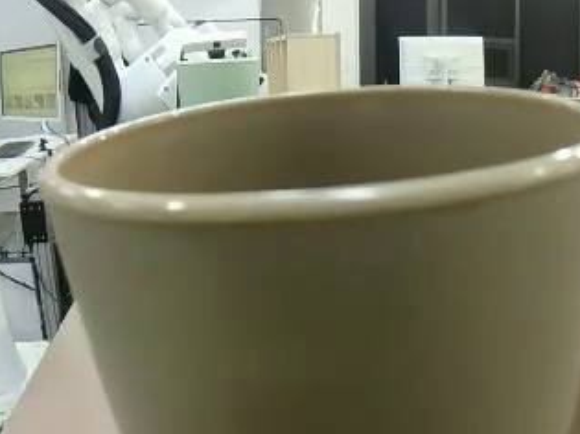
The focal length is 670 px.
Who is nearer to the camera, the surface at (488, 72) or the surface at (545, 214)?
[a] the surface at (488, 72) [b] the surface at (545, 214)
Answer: [b] the surface at (545, 214)
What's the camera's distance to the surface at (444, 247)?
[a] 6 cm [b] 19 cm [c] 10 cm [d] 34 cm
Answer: [a] 6 cm
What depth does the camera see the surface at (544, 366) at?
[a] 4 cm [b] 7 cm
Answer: [b] 7 cm
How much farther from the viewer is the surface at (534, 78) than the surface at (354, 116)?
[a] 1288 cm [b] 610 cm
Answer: [b] 610 cm
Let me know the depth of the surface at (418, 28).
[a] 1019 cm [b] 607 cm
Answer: [b] 607 cm
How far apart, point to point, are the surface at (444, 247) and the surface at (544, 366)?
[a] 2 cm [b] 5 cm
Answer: [a] 2 cm
